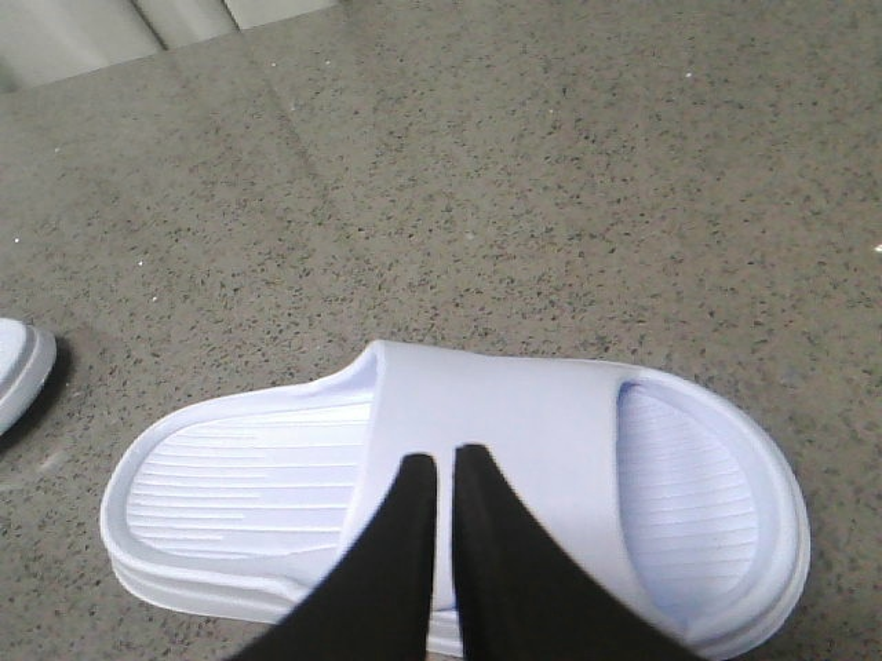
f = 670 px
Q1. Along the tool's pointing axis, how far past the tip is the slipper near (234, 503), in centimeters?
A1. Around 10.9 cm forward.

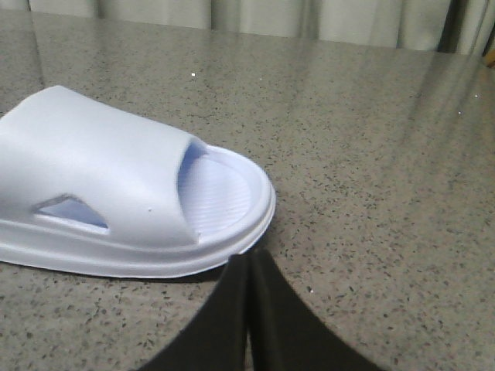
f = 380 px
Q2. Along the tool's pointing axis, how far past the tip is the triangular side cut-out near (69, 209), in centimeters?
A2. Around 5.9 cm forward.

